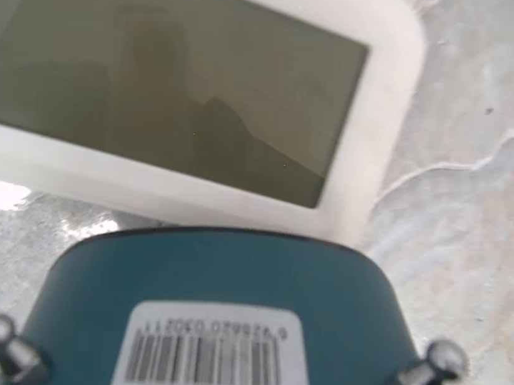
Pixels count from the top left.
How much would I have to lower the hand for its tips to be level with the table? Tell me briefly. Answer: To bring its tips level with the table, the hand must descend 2.9 in.
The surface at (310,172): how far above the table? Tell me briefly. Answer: The surface at (310,172) is 1.8 in above the table.
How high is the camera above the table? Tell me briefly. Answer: The camera is 5.9 in above the table.
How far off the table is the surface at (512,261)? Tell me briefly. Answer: The surface at (512,261) is 0.0 in above the table.
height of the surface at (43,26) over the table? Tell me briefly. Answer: The surface at (43,26) is 1.8 in above the table.
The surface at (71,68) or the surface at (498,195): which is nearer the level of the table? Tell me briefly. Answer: Of the surface at (71,68) and the surface at (498,195), the surface at (498,195) is lower.
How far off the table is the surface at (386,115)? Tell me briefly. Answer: Relative to the table, the height of the surface at (386,115) is 1.8 in.
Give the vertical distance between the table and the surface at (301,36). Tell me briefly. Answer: Relative to the table, the height of the surface at (301,36) is 1.8 in.
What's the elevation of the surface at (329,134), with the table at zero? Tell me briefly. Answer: Relative to the table, the height of the surface at (329,134) is 1.8 in.
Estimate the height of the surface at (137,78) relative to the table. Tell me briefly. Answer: The surface at (137,78) is 1.8 in above the table.
